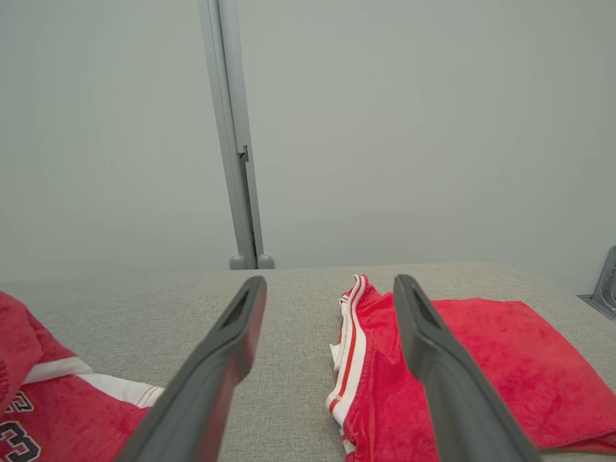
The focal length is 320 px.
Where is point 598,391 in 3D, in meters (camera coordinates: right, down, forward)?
(0.208, 0.114, 0.204)

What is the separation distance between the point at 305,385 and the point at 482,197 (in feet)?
2.57

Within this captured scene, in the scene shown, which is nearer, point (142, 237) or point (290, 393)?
point (290, 393)

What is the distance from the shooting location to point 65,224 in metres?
0.82

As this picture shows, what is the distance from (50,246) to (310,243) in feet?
2.17

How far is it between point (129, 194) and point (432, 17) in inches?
31.48

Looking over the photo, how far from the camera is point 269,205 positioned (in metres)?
0.81

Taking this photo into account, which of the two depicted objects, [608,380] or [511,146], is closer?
[608,380]

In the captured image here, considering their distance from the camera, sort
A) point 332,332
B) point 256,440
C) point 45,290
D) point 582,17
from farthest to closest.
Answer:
point 582,17 → point 45,290 → point 332,332 → point 256,440

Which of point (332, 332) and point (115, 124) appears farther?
point (115, 124)

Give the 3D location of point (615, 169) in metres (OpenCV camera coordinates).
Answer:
(0.852, -0.172, 0.835)

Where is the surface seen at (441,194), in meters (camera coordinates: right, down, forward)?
(0.350, -0.094, 0.825)

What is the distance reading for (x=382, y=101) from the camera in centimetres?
75.6

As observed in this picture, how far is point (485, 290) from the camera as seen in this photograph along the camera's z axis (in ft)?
1.28

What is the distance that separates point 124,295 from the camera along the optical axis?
1.337 feet

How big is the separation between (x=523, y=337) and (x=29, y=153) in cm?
101.0

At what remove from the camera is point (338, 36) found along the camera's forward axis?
71.3 centimetres

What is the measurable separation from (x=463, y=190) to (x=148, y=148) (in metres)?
0.78

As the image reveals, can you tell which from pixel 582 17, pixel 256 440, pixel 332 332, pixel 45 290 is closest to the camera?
pixel 256 440

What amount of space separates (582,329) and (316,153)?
614mm

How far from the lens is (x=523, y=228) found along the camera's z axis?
867 millimetres

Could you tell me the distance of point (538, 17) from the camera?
2.336 ft

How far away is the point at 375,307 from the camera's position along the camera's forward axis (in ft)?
0.98
